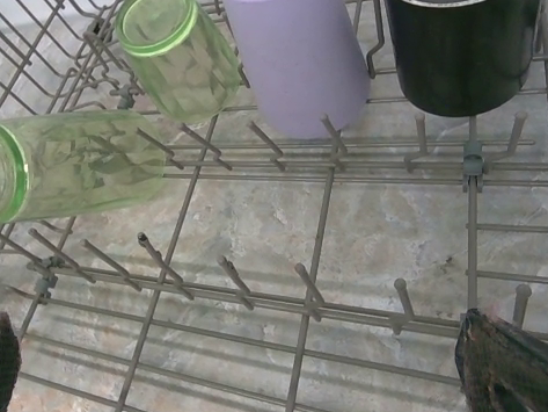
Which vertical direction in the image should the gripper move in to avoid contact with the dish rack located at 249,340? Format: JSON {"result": "up"}
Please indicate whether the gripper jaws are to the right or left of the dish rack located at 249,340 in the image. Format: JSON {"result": "left"}
